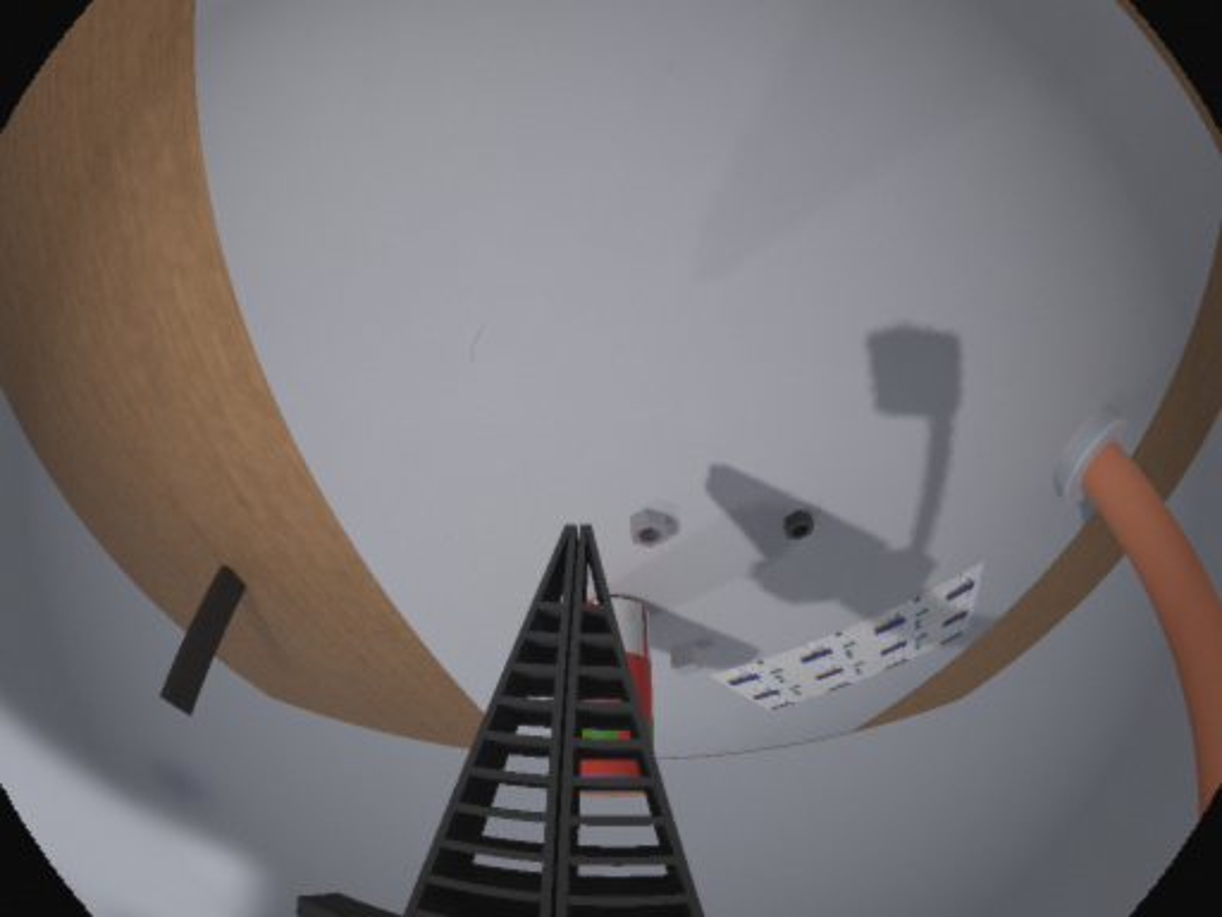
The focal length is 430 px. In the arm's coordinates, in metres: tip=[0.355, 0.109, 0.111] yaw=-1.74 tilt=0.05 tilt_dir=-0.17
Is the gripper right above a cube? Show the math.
Cube: at (686, 657)
Spot straight below the gripper: (591, 402)
Offset right in the picture: about 0.072 m
Offset up in the picture: about -0.239 m
Picture right, in the arm's axes = (cos(yaw), sin(yaw)) = (cos(-1.74), sin(-1.74)) = (-0.168, -0.986)
Picture up, in the arm's axes = (-sin(yaw), cos(yaw)) = (0.986, -0.168)
Move = offset right * picture right + offset up * picture up = 0.072 * (-0.168, -0.986) + (-0.239) * (0.986, -0.168) = (-0.248, -0.031) m
Goal = tip + move = (0.355, 0.109) + (-0.248, -0.031) = (0.107, 0.078) m
Length of the move = sqrt((-0.248)^2 + (-0.031)^2) = 0.250 m
Lined up (within 0.02 m)? 0.250 >= 0.02, so no
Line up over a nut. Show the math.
Nut: at (647, 536)
Spot straight below the gripper: (591, 402)
Offset right in the picture: about 0.030 m
Offset up in the picture: about -0.084 m
Picture right, in the arm's axes = (cos(yaw), sin(yaw)) = (cos(-1.74), sin(-1.74)) = (-0.168, -0.986)
Picture up, in the arm's axes = (-sin(yaw), cos(yaw)) = (0.986, -0.168)
Move = offset right * picture right + offset up * picture up = 0.030 * (-0.168, -0.986) + (-0.084) * (0.986, -0.168) = (-0.088, -0.015) m
Goal = tip + move = (0.355, 0.109) + (-0.088, -0.015) = (0.267, 0.094) m
Length of the move = sqrt((-0.088)^2 + (-0.015)^2) = 0.089 m
Already lined up (within 0.02 m)? 0.089 >= 0.02, so no
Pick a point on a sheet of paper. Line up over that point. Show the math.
Sheet of paper: at (860, 648)
Spot straight below the gripper: (591, 402)
Offset right in the picture: about 0.278 m
Offset up in the picture: about -0.296 m
Picture right, in the arm's axes = (cos(yaw), sin(yaw)) = (cos(-1.74), sin(-1.74)) = (-0.168, -0.986)
Picture up, in the arm's axes = (-sin(yaw), cos(yaw)) = (0.986, -0.168)
Move = offset right * picture right + offset up * picture up = 0.278 * (-0.168, -0.986) + (-0.296) * (0.986, -0.168) = (-0.339, -0.224) m
Goal = tip + move = (0.355, 0.109) + (-0.339, -0.224) = (0.016, -0.115) m
Length of the move = sqrt((-0.339)^2 + (-0.224)^2) = 0.406 m
Already lined up (within 0.02 m)? 0.406 >= 0.02, so no
